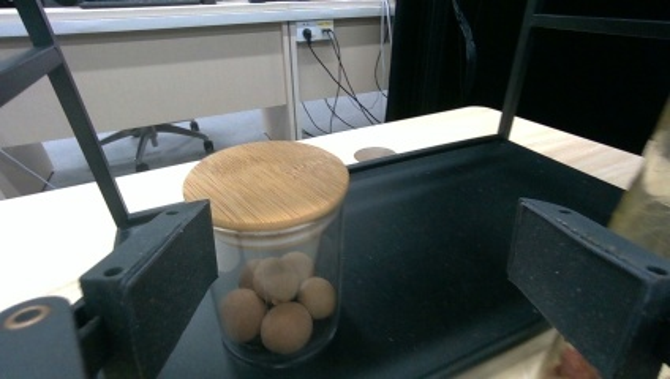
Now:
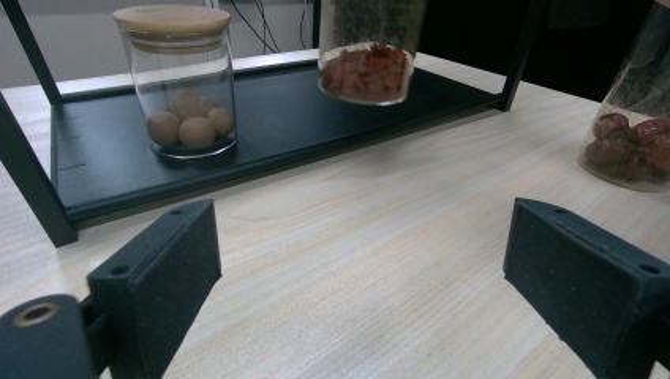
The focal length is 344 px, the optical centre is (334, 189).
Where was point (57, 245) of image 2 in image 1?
out of view
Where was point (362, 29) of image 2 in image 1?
hidden
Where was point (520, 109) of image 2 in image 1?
out of view
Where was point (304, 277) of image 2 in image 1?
out of view
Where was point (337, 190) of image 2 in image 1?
out of view
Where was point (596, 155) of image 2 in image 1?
out of view
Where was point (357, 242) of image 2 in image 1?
out of view
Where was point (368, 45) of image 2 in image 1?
hidden
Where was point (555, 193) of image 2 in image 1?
out of view
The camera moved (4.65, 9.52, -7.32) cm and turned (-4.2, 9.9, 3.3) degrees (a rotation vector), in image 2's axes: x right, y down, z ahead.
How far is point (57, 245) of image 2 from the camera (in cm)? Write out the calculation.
In image 1: out of view, so can't triangulate
Estimated depth: about 17.4 cm
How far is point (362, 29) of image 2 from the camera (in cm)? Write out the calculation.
In image 1: hidden, so can't triangulate
Estimated depth: about 20.1 cm
